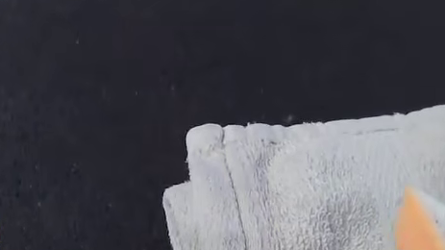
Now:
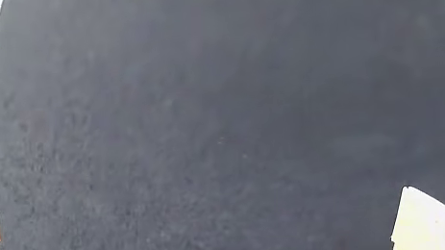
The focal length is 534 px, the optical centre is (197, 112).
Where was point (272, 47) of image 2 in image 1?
out of view
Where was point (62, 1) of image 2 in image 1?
out of view
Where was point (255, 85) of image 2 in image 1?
out of view
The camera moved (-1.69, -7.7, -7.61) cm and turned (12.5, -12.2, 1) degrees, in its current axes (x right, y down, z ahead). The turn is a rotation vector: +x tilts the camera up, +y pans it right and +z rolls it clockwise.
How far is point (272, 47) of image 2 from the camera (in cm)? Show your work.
In image 1: out of view, so can't triangulate
Depth ≈ 43.7 cm
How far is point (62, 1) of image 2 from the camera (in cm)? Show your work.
In image 1: out of view, so can't triangulate
Depth ≈ 51.5 cm
